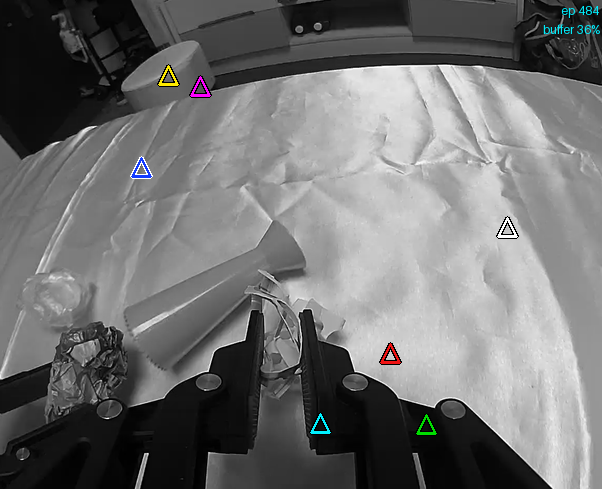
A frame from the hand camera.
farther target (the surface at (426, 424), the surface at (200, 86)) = surface at (200, 86)
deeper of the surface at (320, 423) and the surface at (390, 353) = surface at (390, 353)
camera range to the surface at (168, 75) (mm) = 899
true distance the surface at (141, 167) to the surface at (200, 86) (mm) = 964
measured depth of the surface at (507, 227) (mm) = 154
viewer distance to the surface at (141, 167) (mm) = 261
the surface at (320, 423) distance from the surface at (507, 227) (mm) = 150
